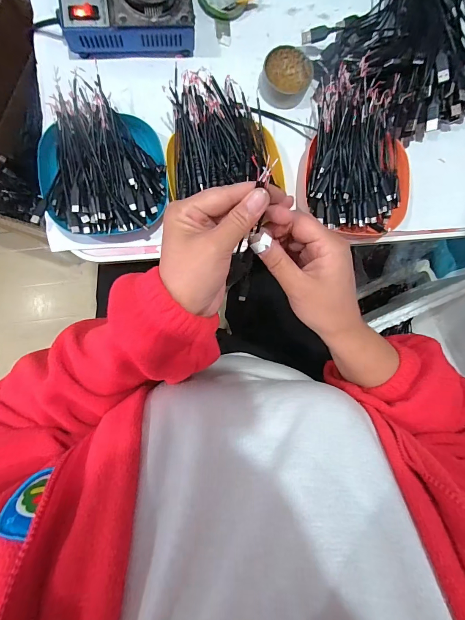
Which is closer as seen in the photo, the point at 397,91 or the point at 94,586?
the point at 94,586

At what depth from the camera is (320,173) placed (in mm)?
385

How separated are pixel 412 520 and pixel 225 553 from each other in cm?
11.7

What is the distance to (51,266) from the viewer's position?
92.6cm

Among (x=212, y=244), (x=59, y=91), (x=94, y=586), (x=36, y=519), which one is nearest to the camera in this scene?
(x=94, y=586)

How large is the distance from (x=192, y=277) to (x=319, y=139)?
27.5cm

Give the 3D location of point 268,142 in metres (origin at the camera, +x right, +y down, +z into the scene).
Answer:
(0.044, -0.203, 0.385)

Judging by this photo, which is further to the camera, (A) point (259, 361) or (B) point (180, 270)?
(A) point (259, 361)

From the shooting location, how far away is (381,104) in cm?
39.1

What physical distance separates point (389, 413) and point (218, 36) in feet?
1.619

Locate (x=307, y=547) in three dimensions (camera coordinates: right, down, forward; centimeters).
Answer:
(4.2, 13.4, 17.9)

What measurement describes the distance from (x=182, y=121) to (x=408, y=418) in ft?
1.269

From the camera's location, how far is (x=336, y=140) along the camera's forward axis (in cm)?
37.8

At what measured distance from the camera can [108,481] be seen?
0.195 metres

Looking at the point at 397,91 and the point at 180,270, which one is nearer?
the point at 180,270

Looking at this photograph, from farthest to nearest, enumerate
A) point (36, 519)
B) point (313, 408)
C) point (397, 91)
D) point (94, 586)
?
point (397, 91) → point (313, 408) → point (36, 519) → point (94, 586)

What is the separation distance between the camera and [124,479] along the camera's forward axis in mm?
198

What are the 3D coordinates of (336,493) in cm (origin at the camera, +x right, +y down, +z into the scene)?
(6.8, 12.0, 20.7)

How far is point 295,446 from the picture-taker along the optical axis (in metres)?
0.234

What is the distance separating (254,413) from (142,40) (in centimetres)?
44.1

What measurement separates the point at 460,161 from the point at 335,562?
20.33 inches

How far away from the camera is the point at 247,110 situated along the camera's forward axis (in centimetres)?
38.0

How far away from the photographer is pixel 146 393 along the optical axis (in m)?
0.277
